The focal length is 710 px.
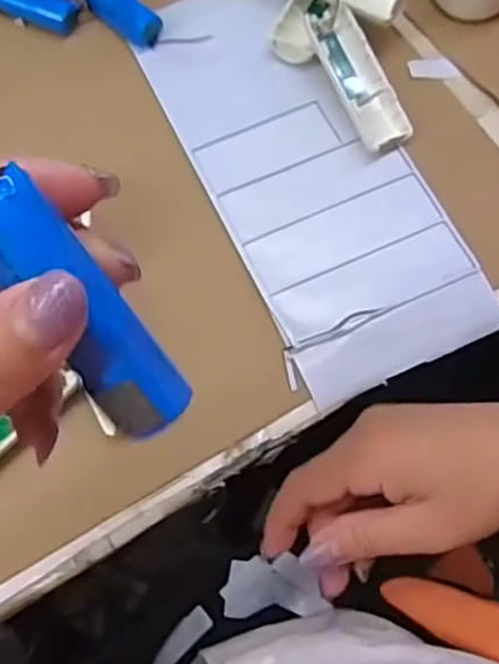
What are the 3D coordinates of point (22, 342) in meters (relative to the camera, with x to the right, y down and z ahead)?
(-0.049, 0.002, 0.150)

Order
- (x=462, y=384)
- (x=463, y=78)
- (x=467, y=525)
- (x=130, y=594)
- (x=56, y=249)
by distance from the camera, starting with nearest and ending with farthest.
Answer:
(x=56, y=249)
(x=467, y=525)
(x=463, y=78)
(x=462, y=384)
(x=130, y=594)

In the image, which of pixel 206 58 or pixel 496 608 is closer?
pixel 496 608

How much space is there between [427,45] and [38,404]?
0.42 metres

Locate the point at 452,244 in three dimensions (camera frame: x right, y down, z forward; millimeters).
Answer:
(121, -54, 442)

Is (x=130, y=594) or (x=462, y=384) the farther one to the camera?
(x=130, y=594)

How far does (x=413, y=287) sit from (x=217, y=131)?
0.16 meters

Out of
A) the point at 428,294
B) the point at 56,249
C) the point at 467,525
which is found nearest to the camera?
the point at 56,249

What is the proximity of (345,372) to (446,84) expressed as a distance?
0.21 m

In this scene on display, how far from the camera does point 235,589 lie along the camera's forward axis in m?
0.46

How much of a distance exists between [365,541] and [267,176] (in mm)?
233

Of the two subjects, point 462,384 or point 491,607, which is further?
point 462,384

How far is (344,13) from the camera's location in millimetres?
455

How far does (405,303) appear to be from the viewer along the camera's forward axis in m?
0.43

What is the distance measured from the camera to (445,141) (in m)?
0.49

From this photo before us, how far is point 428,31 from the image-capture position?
0.50 metres

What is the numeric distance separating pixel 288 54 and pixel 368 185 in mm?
104

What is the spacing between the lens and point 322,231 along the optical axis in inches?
17.45

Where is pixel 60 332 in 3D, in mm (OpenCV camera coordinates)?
(-42, 0, 153)

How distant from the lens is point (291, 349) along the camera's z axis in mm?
414

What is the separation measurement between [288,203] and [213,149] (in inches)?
2.37

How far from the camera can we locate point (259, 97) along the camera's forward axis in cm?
46.9

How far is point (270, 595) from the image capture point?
463 millimetres
